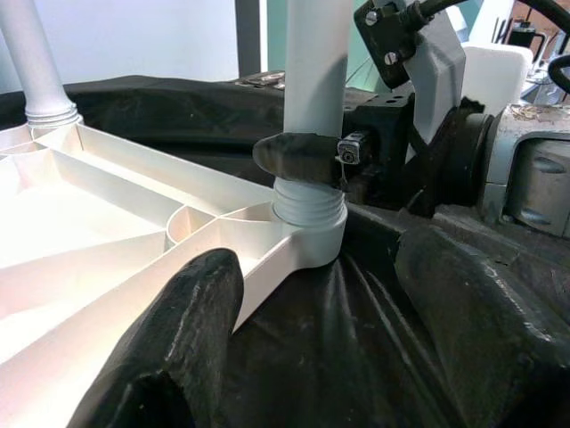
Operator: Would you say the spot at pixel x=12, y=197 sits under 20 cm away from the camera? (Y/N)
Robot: N.
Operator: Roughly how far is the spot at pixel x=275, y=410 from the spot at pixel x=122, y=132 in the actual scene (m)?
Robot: 0.345 m.
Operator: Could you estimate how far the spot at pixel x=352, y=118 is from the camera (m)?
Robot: 0.193 m.
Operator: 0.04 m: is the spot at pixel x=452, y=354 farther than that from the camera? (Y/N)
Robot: Y.
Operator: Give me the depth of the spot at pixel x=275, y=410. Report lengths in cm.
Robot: 16.5 cm.
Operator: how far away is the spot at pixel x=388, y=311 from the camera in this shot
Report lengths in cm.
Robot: 21.4 cm.
